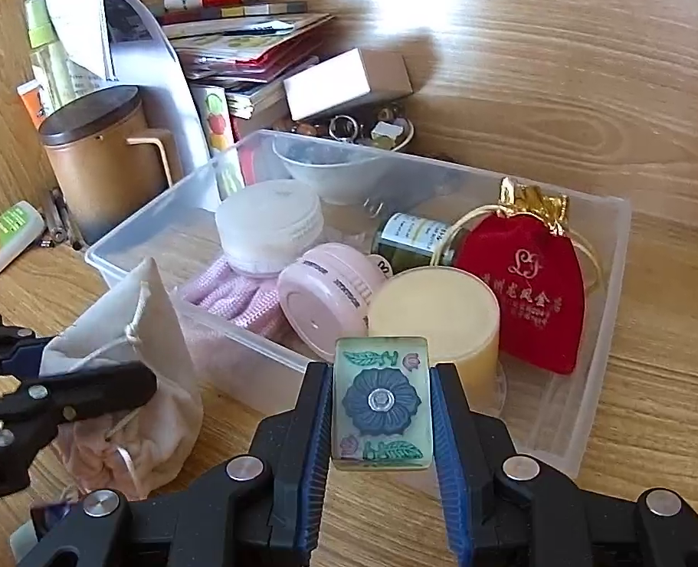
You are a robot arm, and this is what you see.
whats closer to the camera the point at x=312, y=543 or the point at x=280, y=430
The point at x=312, y=543 is nearer the lens.
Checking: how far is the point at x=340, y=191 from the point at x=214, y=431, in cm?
It comes to 18.5 cm.
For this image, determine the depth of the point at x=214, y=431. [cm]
Estimated at 23.2 cm.
